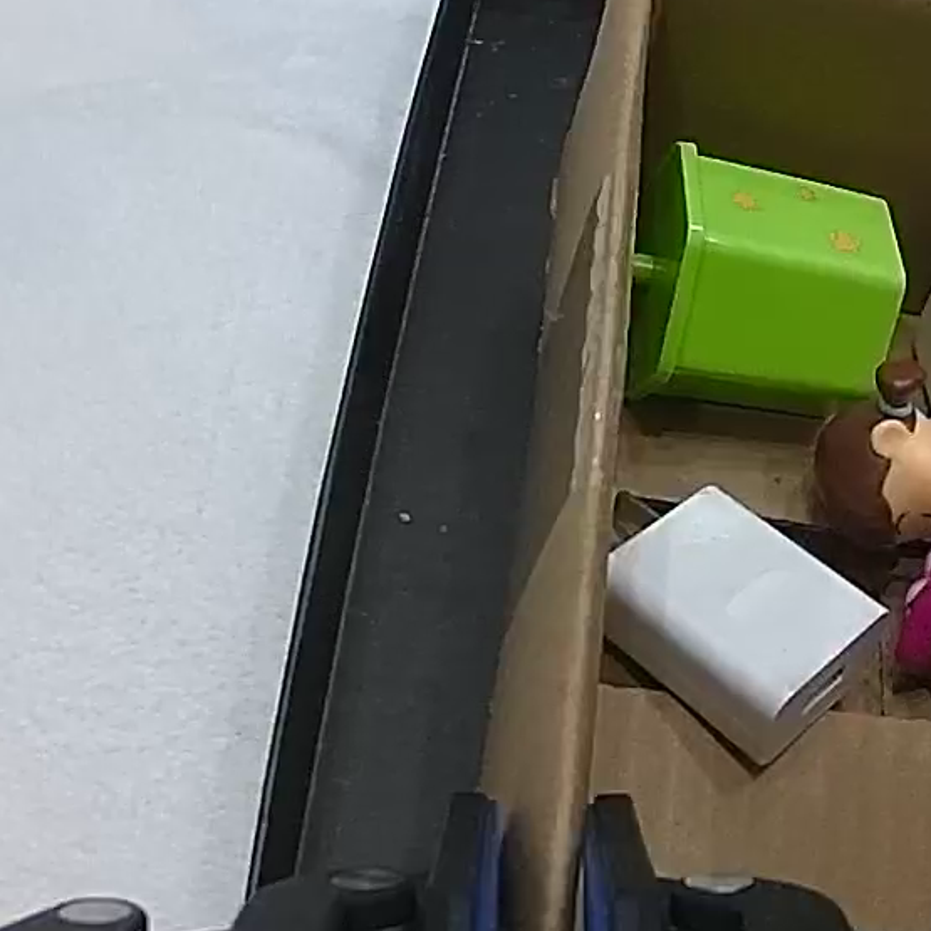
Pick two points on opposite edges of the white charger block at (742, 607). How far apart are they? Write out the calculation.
Physical span ≈ 3.7 cm
Edge pixels: (670, 692), (796, 544)
Span in pixels = sqrt((796 - 670)^2 + (692 - 544)^2) = 194 px
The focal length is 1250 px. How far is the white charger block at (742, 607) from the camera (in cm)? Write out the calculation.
Distance = focal length * physical span / span in pixels = 1250 * 3.7 / 194 = 23.8 cm
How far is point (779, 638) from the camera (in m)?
0.219
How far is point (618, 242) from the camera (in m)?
0.180
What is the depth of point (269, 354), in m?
0.280
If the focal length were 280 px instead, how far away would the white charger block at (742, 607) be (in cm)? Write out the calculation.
Distance = focal length * physical span / span in pixels = 280 * 3.7 / 194 = 5.3 cm
